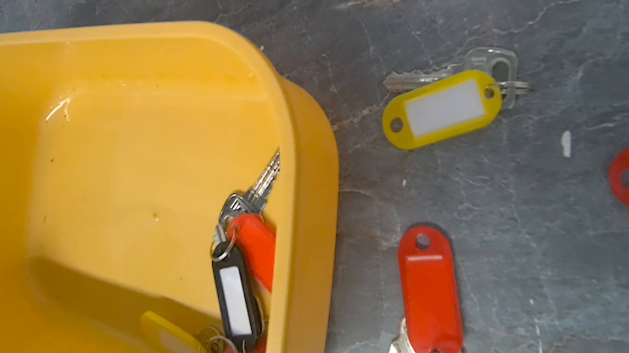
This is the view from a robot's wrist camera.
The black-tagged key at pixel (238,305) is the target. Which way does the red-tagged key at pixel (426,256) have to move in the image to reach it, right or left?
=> left
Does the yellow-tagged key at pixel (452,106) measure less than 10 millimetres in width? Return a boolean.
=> False
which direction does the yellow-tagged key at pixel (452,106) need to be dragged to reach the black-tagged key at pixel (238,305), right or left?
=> left
